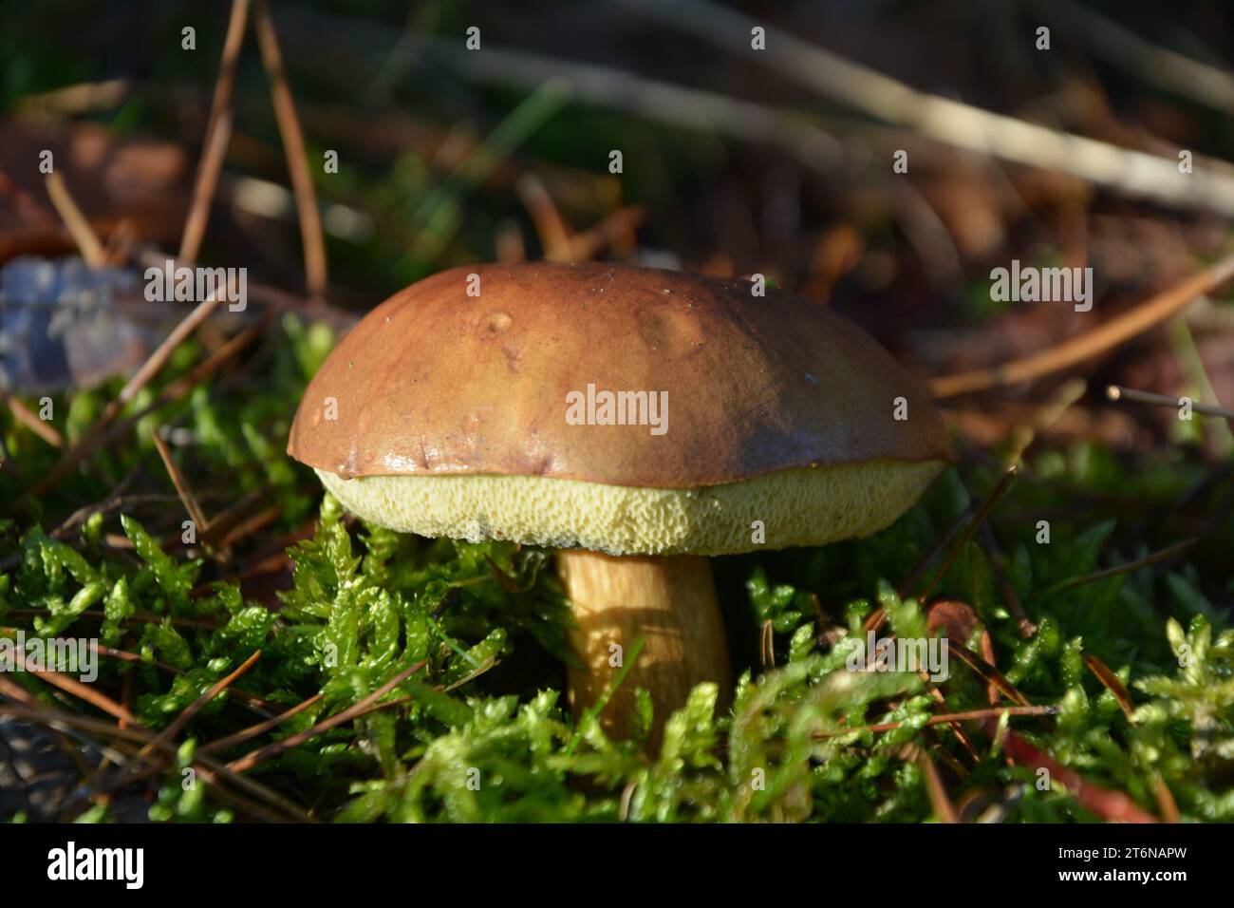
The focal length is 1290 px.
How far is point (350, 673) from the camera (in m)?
0.18
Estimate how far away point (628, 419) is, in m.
0.16
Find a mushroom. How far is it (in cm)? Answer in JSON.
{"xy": [618, 441], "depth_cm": 15.7}
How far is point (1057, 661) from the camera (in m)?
0.20
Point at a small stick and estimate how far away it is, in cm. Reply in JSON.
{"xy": [944, 720], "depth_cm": 18.1}
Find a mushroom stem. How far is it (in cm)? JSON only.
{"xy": [648, 616], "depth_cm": 18.8}
